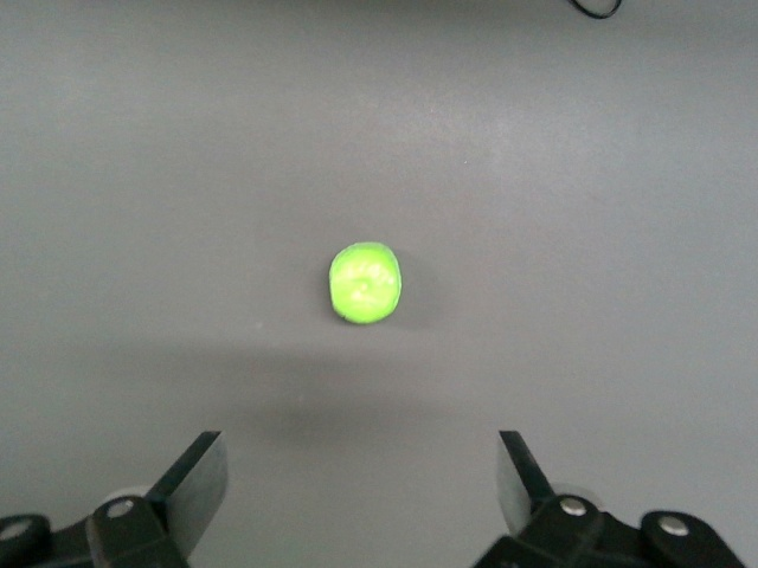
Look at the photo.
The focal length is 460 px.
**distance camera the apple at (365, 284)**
15.2in.

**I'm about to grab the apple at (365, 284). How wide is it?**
Roughly 2.4in.

